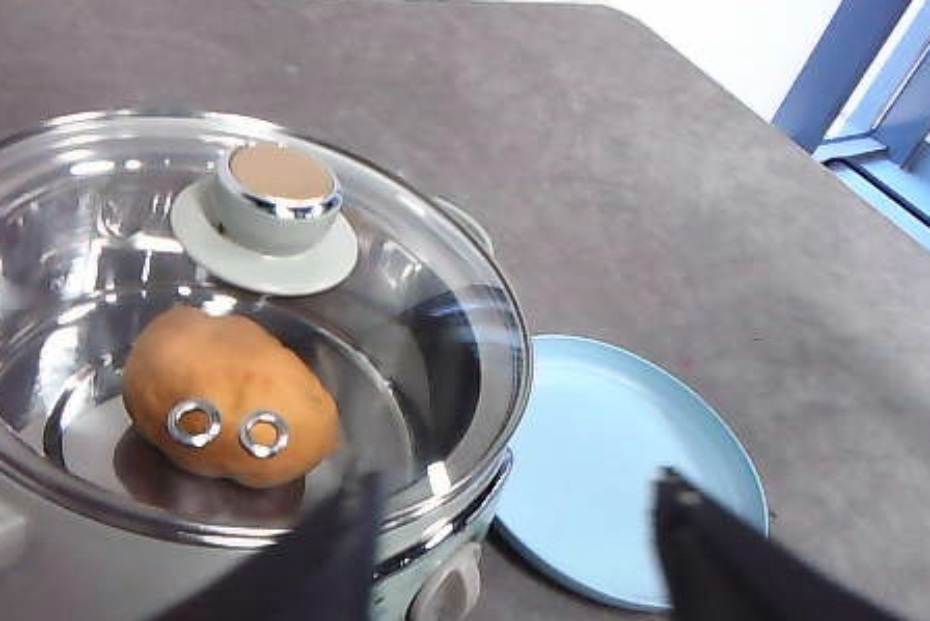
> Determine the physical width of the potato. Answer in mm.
64 mm
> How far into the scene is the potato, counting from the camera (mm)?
380 mm
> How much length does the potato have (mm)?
92 mm
